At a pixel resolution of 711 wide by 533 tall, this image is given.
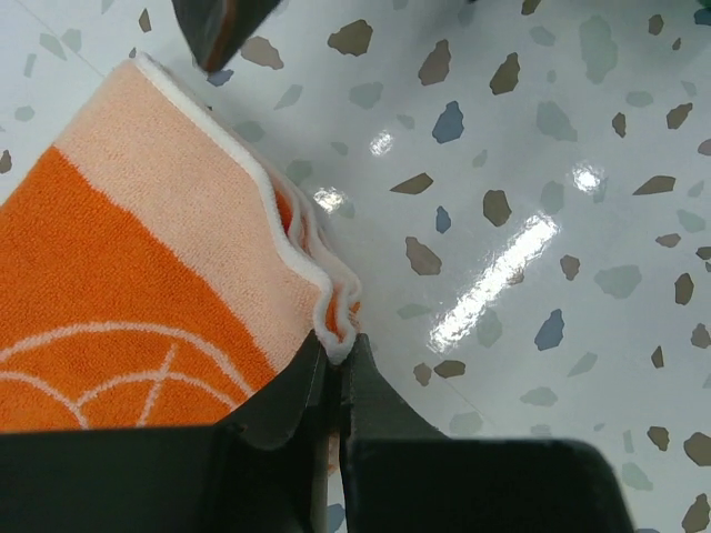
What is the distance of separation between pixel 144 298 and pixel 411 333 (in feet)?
0.376

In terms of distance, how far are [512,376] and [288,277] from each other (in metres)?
0.113

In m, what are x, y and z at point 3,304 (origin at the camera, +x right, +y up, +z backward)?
(-0.150, -0.014, -0.178)

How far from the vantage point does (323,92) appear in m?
0.190

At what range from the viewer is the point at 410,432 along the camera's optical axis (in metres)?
0.034

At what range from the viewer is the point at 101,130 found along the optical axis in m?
0.169

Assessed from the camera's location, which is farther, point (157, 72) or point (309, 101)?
point (309, 101)

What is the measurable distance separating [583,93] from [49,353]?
25.4cm

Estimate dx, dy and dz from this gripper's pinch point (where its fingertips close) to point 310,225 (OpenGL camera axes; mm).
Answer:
(-12, 42, -22)

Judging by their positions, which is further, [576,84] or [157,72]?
[576,84]

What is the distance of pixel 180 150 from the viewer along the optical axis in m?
0.168

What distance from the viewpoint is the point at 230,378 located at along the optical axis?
0.178 m

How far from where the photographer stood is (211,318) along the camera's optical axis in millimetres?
176

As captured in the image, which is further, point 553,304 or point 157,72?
point 553,304

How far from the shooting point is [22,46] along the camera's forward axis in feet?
0.637

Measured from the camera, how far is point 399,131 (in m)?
0.190

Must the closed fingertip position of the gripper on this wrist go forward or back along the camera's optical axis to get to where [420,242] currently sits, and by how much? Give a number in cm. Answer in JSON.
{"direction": "forward", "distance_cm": 4.5}

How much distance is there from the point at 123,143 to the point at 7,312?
87 millimetres

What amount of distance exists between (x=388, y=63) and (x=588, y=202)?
0.107 meters

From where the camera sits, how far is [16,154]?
0.647 feet

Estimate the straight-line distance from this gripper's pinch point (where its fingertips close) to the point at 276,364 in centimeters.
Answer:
3.8

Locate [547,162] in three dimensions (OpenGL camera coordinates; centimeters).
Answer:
(8.1, 4.7, -18.9)

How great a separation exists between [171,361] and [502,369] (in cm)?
14.4

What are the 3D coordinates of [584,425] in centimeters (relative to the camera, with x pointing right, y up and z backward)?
(10.1, -7.1, -19.6)

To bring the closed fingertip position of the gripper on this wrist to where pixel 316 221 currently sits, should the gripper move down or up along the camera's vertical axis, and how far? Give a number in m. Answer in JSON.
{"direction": "up", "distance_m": 0.044}
